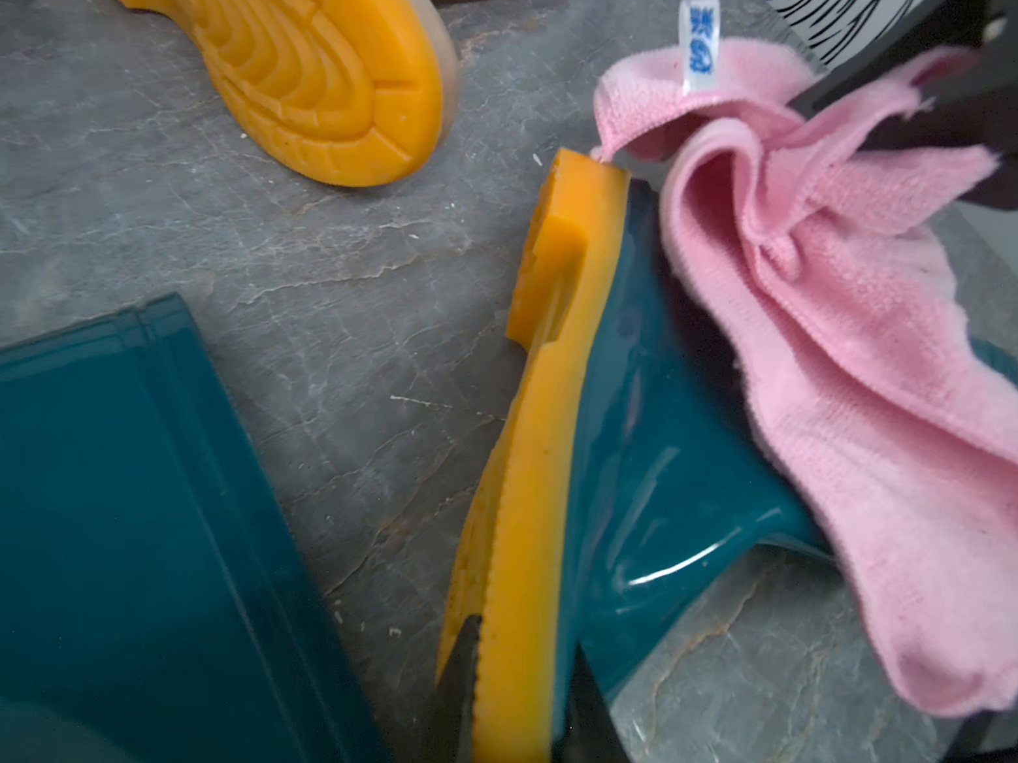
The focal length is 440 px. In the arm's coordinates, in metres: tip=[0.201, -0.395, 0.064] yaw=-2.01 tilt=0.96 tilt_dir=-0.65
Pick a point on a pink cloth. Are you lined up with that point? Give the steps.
Pink cloth: pixel (955, 505)
Where the gripper would land, going straight down: (518, 629)
Offset right in the picture ≈ 0.151 m
Offset up in the picture ≈ 0.033 m
Picture right, in the arm's axes = (cos(yaw), sin(yaw)) = (cos(-2.01), sin(-2.01)) = (-0.425, -0.905)
Picture up, in the arm's axes = (-sin(yaw), cos(yaw)) = (0.905, -0.425)
Move = offset right × picture right + offset up × picture up = 0.151 × (-0.425, -0.905) + 0.033 × (0.905, -0.425) = (-0.034, -0.151) m
New position = tip + move = (0.201, -0.395) + (-0.034, -0.151) = (0.167, -0.546) m
Length of the move = √((-0.034)² + (-0.151)²) = 0.155 m
Lined up (within 0.02 m)? 0.155 ≥ 0.02, so no
